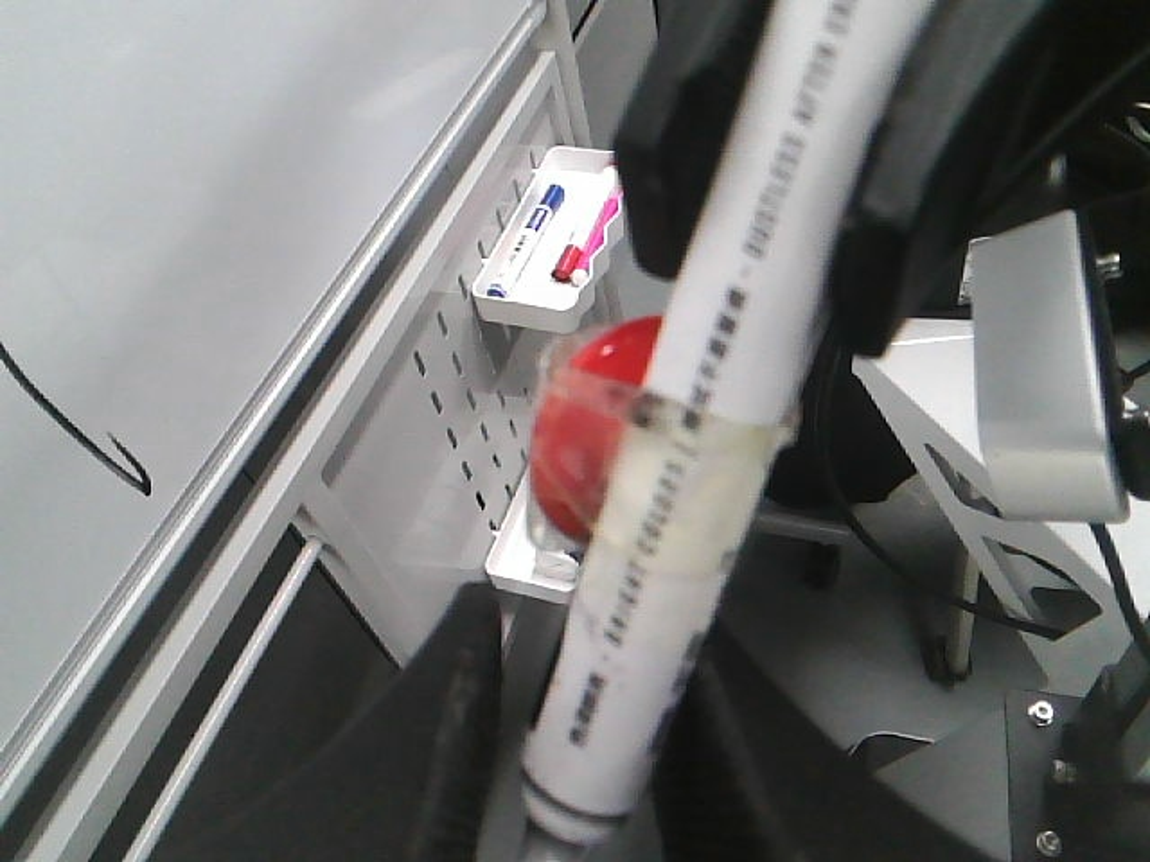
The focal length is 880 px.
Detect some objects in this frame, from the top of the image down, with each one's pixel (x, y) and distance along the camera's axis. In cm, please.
- blue marker: [530, 232]; 70.6 cm
- pink marker: [595, 239]; 68.7 cm
- white plastic tray: [538, 300]; 65.1 cm
- red ball: [579, 424]; 10.0 cm
- white plastic tray: [514, 564]; 75.9 cm

